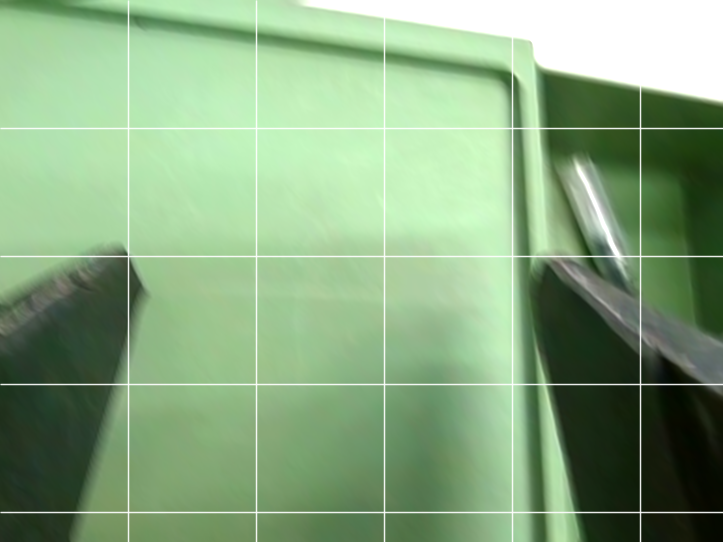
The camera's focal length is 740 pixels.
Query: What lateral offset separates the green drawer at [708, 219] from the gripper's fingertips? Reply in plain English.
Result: For the fingers to line up with the green drawer at [708, 219], the hand should shift 13.8 cm to the right.
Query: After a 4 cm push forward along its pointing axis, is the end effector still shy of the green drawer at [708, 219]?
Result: Yes
